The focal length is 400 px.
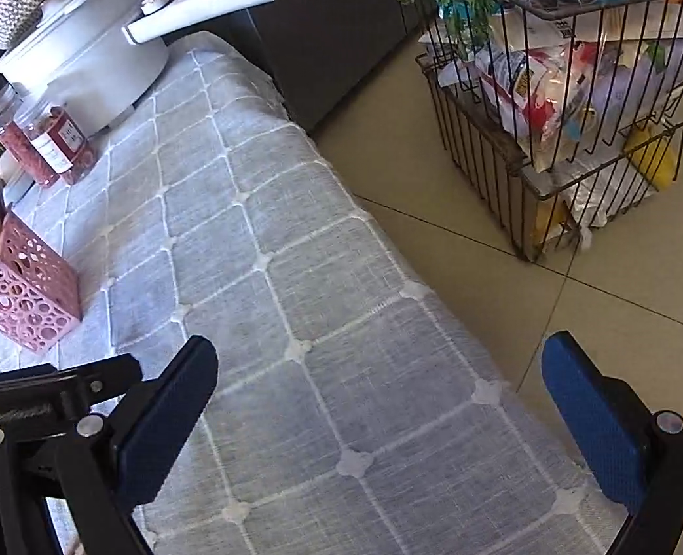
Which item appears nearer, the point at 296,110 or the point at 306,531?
the point at 306,531

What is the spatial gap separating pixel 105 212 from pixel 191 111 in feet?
0.480

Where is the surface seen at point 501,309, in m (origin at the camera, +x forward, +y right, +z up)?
(0.534, 0.222, -0.048)

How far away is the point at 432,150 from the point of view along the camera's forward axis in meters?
0.697

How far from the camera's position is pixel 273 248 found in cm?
27.0

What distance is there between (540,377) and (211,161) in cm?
46.6

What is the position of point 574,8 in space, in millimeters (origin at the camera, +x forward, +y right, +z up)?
(189, 153, 176)

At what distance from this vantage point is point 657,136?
32.9cm

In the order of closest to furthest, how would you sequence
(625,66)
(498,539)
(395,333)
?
(498,539), (395,333), (625,66)

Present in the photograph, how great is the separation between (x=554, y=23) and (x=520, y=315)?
38.2 centimetres

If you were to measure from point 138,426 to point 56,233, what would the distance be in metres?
0.427

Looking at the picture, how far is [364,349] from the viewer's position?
0.705 feet

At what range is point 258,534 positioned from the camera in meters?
0.179

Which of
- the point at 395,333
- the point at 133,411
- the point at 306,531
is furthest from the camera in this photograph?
the point at 395,333

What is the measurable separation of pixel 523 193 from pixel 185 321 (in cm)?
34.7

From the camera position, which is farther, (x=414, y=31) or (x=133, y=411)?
(x=414, y=31)

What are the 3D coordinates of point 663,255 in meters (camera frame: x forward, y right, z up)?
(0.473, 0.488, 0.017)

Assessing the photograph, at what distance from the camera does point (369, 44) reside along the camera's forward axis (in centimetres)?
76.3

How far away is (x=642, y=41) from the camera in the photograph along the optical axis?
0.792 feet

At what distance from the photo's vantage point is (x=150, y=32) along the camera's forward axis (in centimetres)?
38.3

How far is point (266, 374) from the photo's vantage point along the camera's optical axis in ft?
0.742

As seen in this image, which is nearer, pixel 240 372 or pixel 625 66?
pixel 240 372

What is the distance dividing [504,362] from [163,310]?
0.420m
